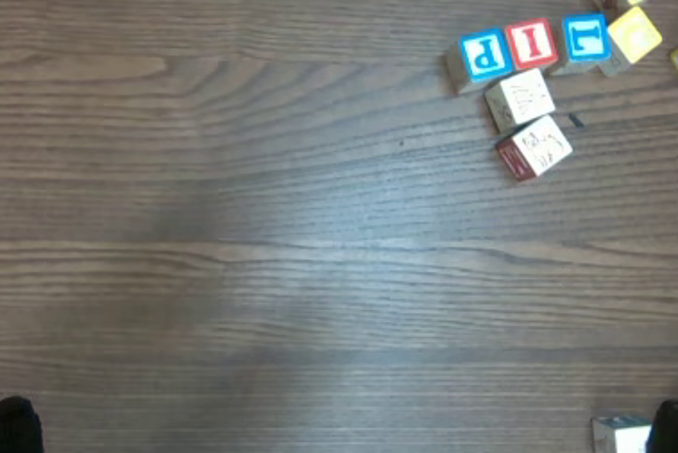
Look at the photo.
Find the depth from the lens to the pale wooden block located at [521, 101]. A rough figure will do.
0.38 metres from the camera.
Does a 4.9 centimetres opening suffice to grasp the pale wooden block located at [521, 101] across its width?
Yes.
